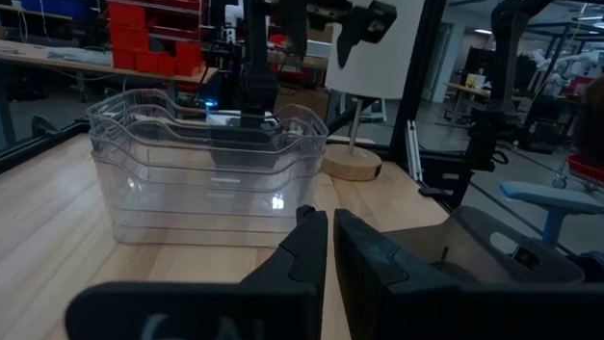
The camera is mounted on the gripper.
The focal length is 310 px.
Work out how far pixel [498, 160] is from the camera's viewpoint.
0.810 m
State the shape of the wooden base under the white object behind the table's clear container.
The wooden base is round, like a thick disc.
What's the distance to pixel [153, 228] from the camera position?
0.362 m
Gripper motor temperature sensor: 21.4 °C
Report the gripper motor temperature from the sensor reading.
The gripper motor temperature is 21.4 °C.
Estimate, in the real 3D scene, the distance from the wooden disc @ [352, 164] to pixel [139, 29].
2.089 m
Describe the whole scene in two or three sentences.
A clear plastic bin sits on a light wooden tabletop, with black gripper fingers in the foreground and a grey container to the right. Behind the bin are dark robotic equipment and a white object standing on a round wooden base. The background looks like a workshop or lab, with red bins on a bench at the left.
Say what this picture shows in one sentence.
The picture shows a robot gripper's view of a wooden work surface holding a transparent plastic bin, with a cluttered workshop behind it.
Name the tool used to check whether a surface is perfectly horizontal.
A spirit level
